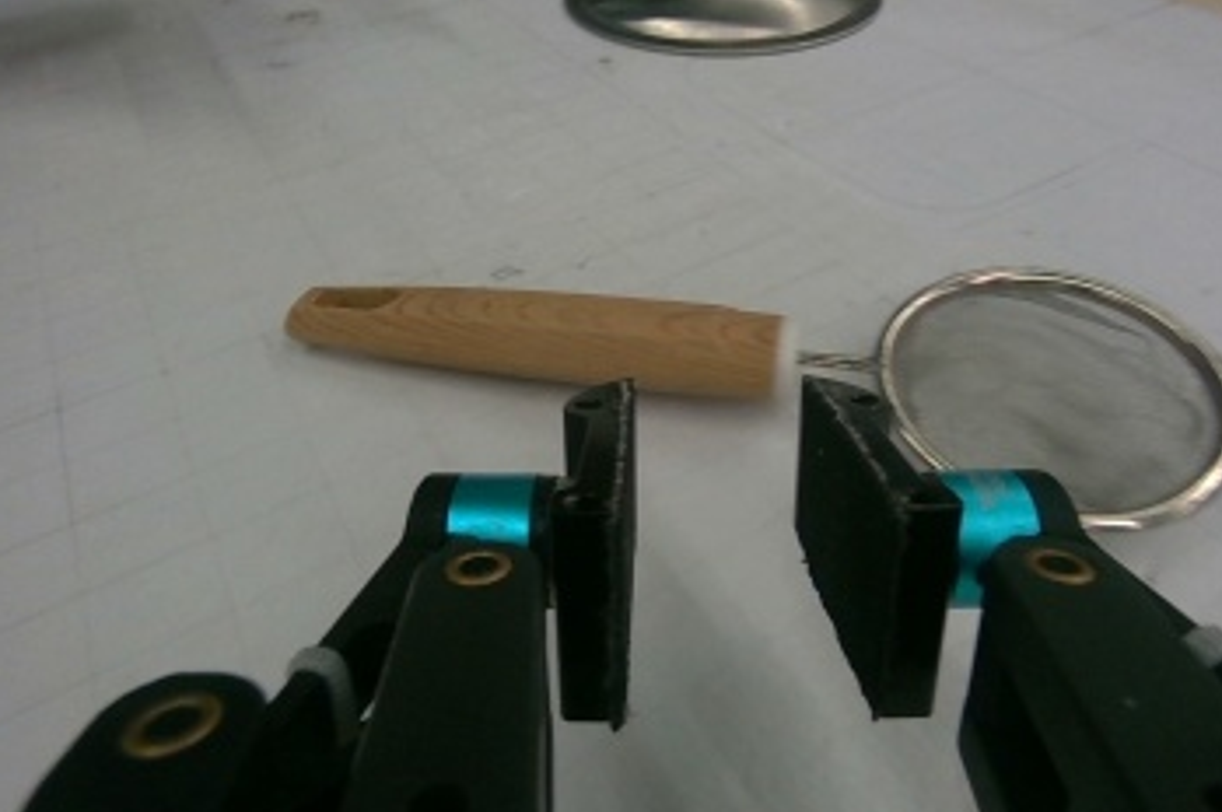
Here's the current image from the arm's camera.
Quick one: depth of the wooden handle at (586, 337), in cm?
16.6 cm

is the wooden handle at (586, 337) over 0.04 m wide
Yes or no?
no

